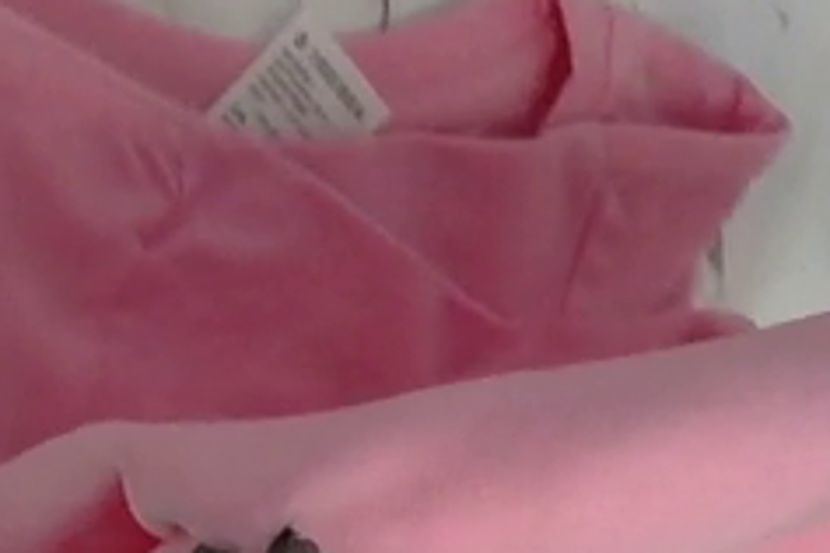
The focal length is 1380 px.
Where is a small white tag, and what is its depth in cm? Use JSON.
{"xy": [302, 89], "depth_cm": 28.5}
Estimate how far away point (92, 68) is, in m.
0.254
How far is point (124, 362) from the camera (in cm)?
27.5
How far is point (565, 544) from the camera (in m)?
0.180
